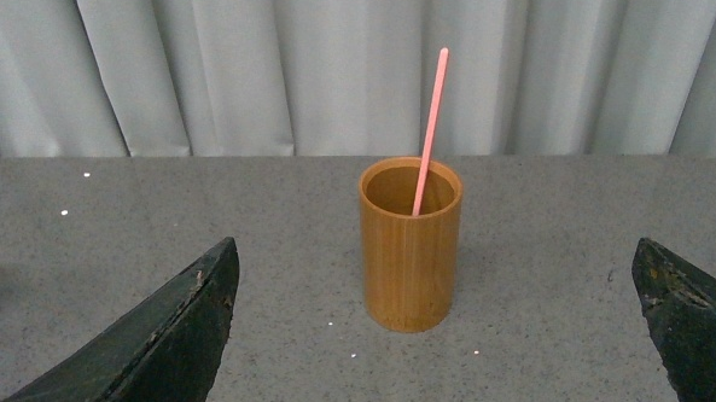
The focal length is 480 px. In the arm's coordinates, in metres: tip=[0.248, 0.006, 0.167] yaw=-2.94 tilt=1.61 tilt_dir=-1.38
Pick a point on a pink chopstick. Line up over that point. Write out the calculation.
Pink chopstick: at (443, 52)
Spot straight below the gripper: below the image
Error right in the image ≈ 0.038 m
Error up in the image ≈ 0.310 m
Image right, in the arm's axes = (cos(yaw), sin(yaw)) = (cos(-2.94), sin(-2.94)) = (-0.980, -0.200)
Image up, in the arm's axes = (-sin(yaw), cos(yaw)) = (0.200, -0.980)
Move = error right · image right + error up · image up = 0.038 · (-0.980, -0.200) + 0.310 · (0.200, -0.980) = (0.025, -0.311) m
Target = tip + move = (0.248, 0.006) + (0.025, -0.311) = (0.273, -0.305) m
Length of the move = √(0.025² + (-0.311)²) = 0.312 m
Lined up before the move (within 0.02 m)? 0.312 ≥ 0.02, so no
